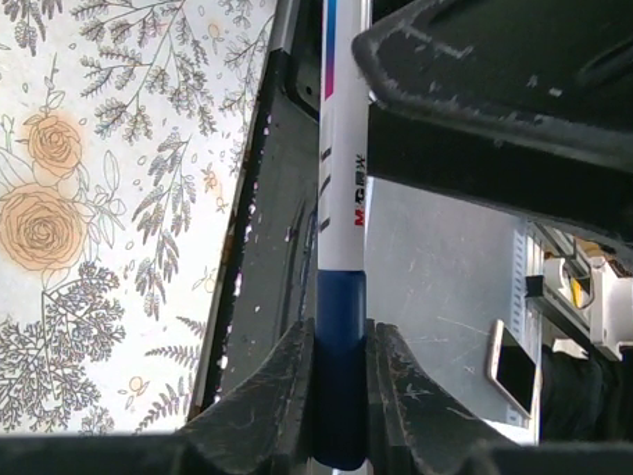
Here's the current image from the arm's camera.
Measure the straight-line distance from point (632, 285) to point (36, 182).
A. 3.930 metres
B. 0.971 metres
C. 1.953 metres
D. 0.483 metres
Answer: B
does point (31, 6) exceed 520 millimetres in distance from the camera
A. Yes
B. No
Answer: B
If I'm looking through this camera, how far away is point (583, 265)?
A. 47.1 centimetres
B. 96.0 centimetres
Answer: B
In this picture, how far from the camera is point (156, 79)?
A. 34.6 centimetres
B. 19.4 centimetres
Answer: A
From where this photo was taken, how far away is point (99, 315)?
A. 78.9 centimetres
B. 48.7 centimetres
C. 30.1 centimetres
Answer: C
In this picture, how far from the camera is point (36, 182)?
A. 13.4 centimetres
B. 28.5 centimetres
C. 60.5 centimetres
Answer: B
